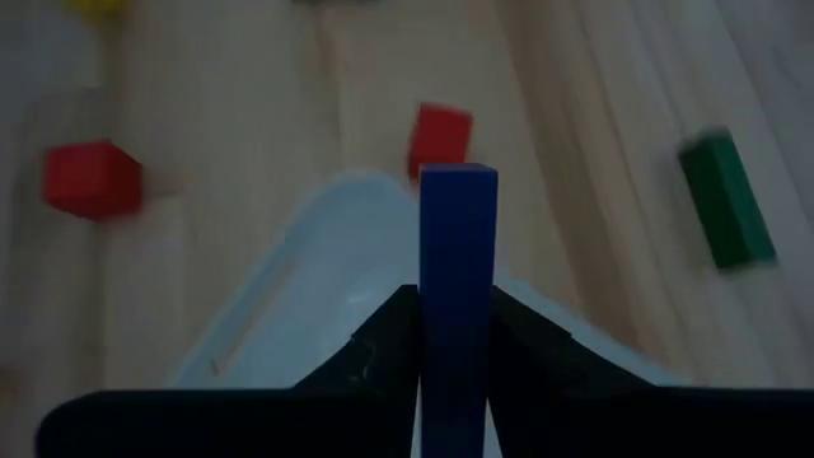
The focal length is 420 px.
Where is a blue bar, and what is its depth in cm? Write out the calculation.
Location: (454, 275)
Edge pixels: (422, 310), (489, 310)
Span in the image = 489 - 422 = 67 px
True span ≈ 1.3 cm
Distance = focal length * true span / span in the image = 420 * 1.3 / 67 = 8.1 cm
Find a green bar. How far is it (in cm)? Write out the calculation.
Location: (725, 201)
Edge pixels: (701, 134), (748, 266)
Span in the image = sqrt((748 - 701)^2 + (266 - 134)^2) = 140 px
True span ≈ 7.2 cm
Distance = focal length * true span / span in the image = 420 * 7.2 / 140 = 21.6 cm
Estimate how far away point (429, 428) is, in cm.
8.8
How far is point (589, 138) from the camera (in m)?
0.238
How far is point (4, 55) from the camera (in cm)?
24.5
